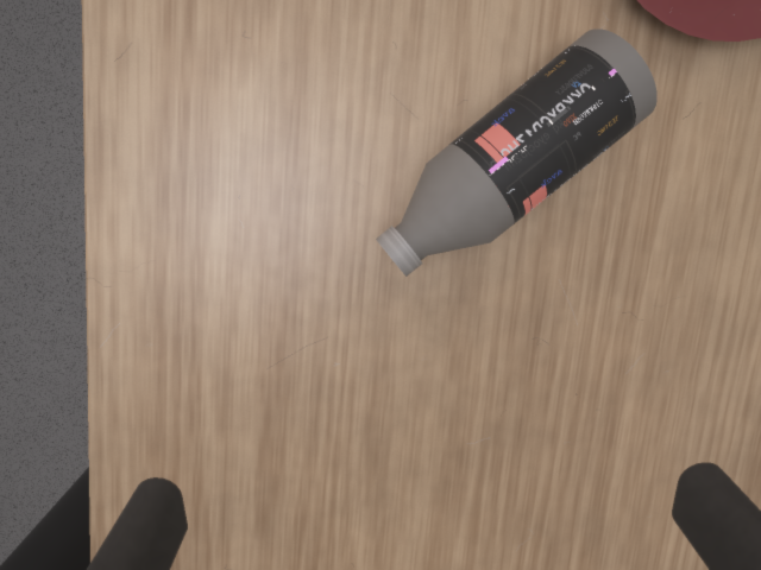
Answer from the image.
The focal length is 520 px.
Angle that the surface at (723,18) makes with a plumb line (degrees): 67 deg
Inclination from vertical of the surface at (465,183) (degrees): 69 deg
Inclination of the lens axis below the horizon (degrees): 79 deg
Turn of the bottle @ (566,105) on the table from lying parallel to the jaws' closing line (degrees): 37 deg
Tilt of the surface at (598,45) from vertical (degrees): 43 deg
